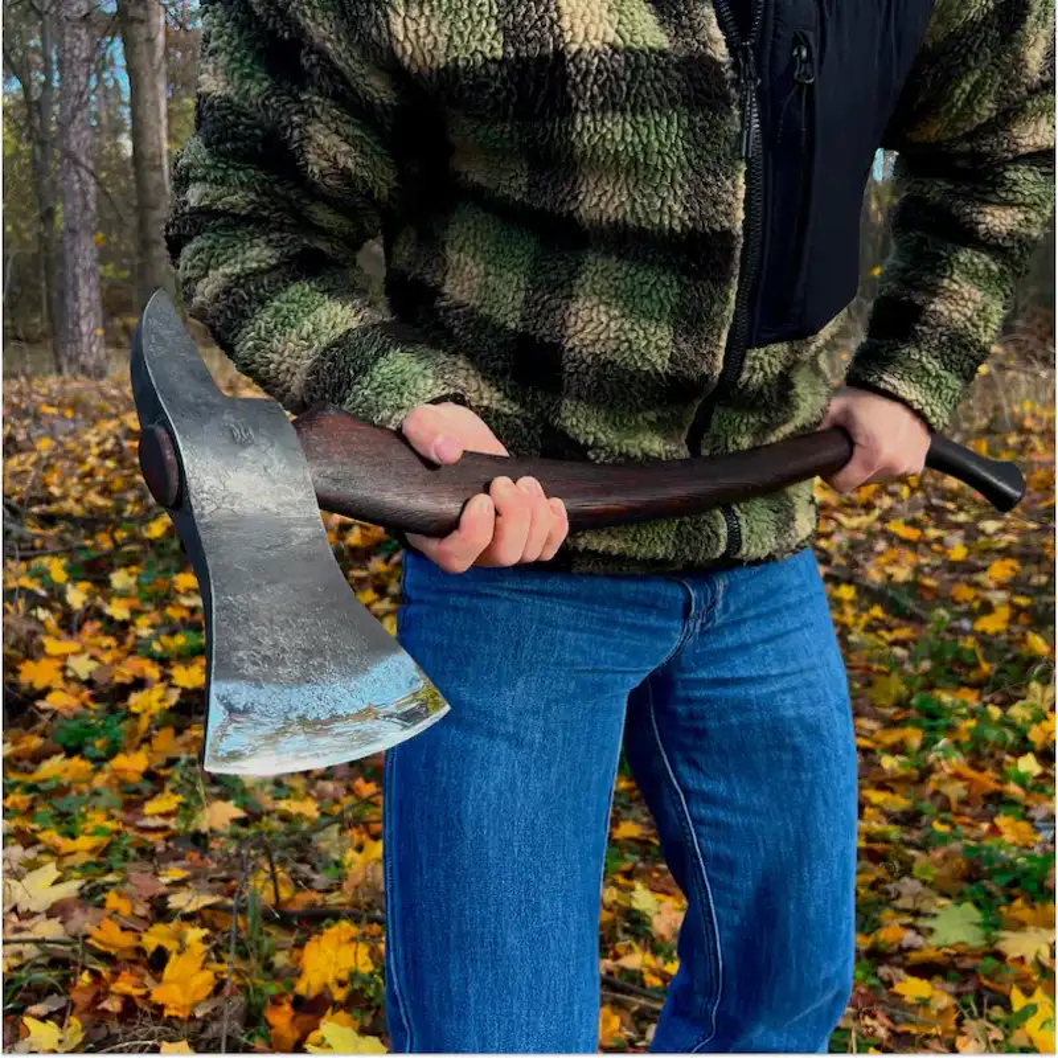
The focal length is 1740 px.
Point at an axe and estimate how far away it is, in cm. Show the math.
Pixel: (370, 476)
Opposite edges: (192, 562), (1012, 470)
Span in the image = sqrt((1012 - 192)**2 + (562 - 470)**2) = 825 px
Physical span ~ 59.9 cm
Distance = focal length * physical span / span in the image = 1740 * 59.9 / 825 = 126.3 cm
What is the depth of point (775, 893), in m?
1.544
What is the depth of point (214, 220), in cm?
140.8
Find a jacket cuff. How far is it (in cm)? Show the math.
Pixel: (909, 380)
Opposite edges: (854, 356), (959, 402)
Span in the image = sqrt((959 - 854)**2 + (402 - 356)**2) = 115 px
Physical span ~ 10.8 cm
Distance = focal length * physical span / span in the image = 1740 * 10.8 / 115 = 163.4 cm
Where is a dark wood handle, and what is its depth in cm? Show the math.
Pixel: (585, 487)
Opposite edges: (315, 476), (1018, 476)
Span in the image = 1018 - 315 = 703 px
Physical span ~ 56.2 cm
Distance = focal length * physical span / span in the image = 1740 * 56.2 / 703 = 139.1 cm
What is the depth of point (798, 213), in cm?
143.1
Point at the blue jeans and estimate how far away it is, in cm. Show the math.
Pixel: (550, 794)
Opposite edges: (435, 1052), (808, 552)
Span in the image = sqrt((808 - 435)**2 + (1052 - 552)**2) = 624 px
Physical span ~ 51.9 cm
Distance = focal length * physical span / span in the image = 1740 * 51.9 / 624 = 144.7 cm
